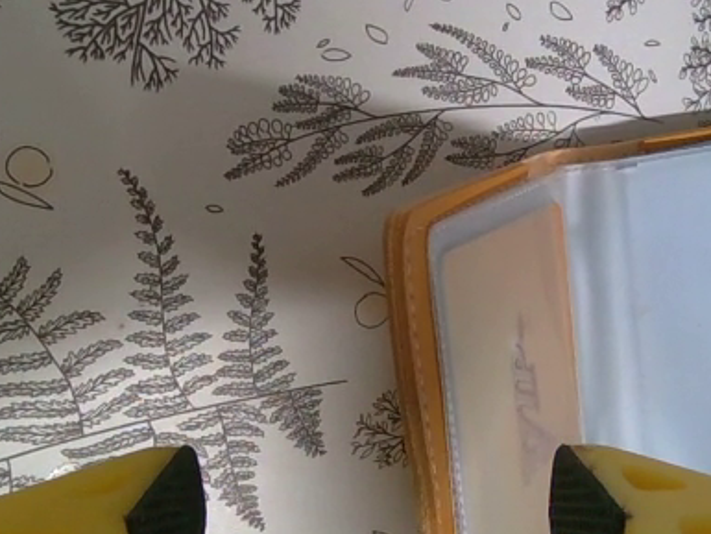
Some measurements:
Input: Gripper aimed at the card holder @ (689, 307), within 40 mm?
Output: No
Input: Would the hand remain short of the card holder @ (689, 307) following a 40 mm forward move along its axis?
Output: Yes
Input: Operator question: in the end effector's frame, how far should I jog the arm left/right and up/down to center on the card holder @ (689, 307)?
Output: 79 mm right, then 27 mm down
